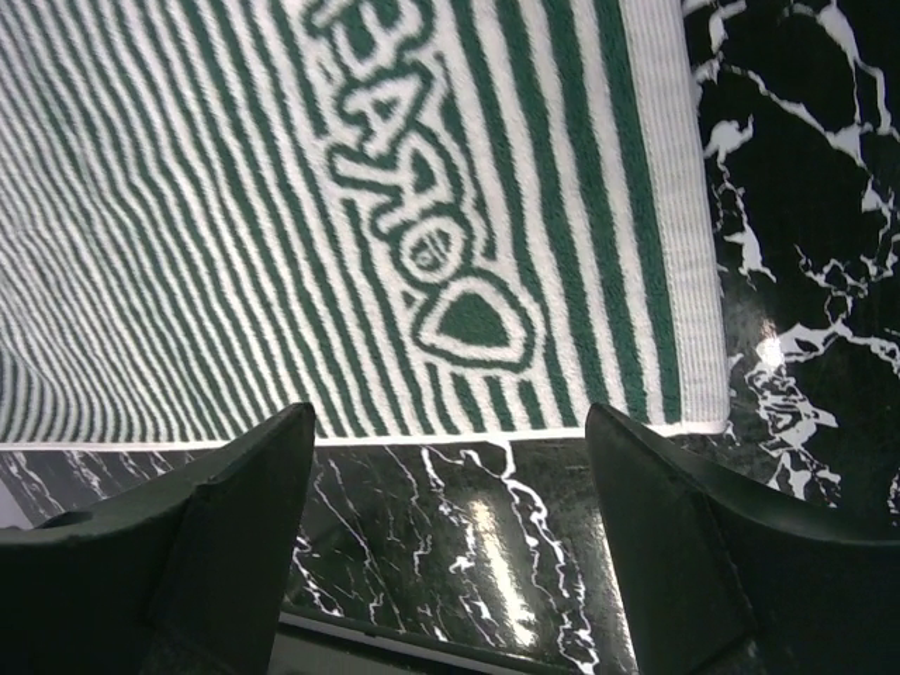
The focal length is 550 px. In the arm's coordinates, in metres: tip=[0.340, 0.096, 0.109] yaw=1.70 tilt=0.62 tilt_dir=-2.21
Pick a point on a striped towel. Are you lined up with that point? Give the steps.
Striped towel: at (414, 217)
Where the gripper would land if lowered vertically: (563, 294)
Gap right in the picture ~ -0.069 m
Gap up in the picture ~ 0.026 m
Picture right, in the arm's axes = (cos(yaw), sin(yaw)) = (cos(1.70), sin(1.70)) = (-0.129, 0.992)
Picture up, in the arm's axes = (-sin(yaw), cos(yaw)) = (-0.992, -0.129)
Move = gap right * picture right + gap up * picture up = -0.069 * (-0.129, 0.992) + 0.026 * (-0.992, -0.129) = (-0.017, -0.072) m
Target = tip + move = (0.340, 0.096) + (-0.017, -0.072) = (0.323, 0.024) m
Length of the move = sqrt((-0.017)**2 + (-0.072)**2) = 0.074 m
Lined up (within 0.02 m)? 0.074 >= 0.02, so no
